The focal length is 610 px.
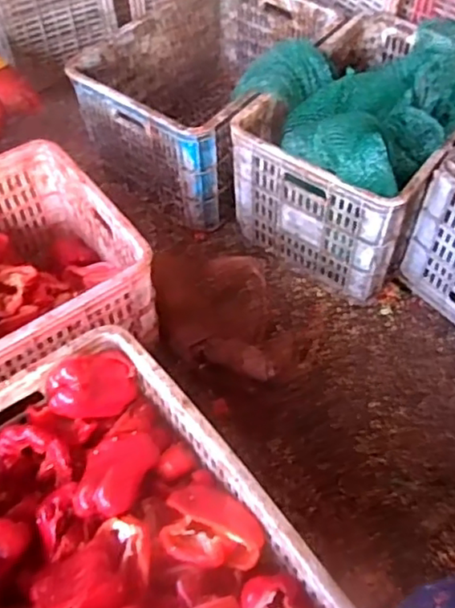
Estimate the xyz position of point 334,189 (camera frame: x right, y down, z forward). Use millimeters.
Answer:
(178, -191, 1005)

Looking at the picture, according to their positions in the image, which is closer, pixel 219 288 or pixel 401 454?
pixel 401 454

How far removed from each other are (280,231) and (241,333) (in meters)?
0.218

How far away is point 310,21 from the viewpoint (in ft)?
4.476

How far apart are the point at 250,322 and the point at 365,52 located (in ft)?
2.226

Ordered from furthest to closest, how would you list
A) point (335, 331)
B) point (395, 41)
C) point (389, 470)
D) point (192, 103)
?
point (192, 103), point (395, 41), point (335, 331), point (389, 470)

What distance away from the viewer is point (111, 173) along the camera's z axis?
1.347m

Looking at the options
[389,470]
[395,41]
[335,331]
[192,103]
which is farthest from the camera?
[192,103]

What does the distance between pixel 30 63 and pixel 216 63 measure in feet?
1.470

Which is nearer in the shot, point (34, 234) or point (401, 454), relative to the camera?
point (401, 454)

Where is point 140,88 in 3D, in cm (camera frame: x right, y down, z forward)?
(-19.7, -49.1, 140.0)

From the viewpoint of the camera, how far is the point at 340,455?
1.015 m

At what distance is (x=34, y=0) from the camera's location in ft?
4.641

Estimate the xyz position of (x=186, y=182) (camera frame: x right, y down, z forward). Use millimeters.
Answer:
(-80, -239, 1206)

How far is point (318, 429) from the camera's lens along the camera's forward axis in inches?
40.80

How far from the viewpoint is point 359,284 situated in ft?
3.765

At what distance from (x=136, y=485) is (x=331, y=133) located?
605 mm

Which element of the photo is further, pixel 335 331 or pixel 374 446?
pixel 335 331

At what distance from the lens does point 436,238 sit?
108.7cm

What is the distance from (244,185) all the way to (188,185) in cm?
11.9

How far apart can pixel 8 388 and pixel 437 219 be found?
2.463 ft

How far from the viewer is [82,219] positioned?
43.60 inches

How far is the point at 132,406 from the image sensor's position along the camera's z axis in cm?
85.1
